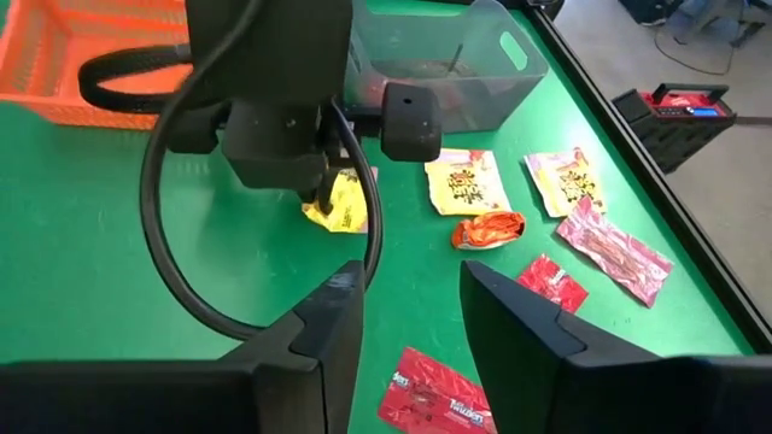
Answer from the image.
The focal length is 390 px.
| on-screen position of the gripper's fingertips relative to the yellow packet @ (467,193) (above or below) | below |
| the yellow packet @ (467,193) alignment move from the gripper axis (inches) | right by 2.7; down by 2.2 |
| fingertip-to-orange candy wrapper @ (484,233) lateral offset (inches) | right by 3.0 |
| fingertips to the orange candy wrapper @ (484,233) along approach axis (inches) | 8.8 |
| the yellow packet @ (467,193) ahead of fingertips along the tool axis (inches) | 10.5 |
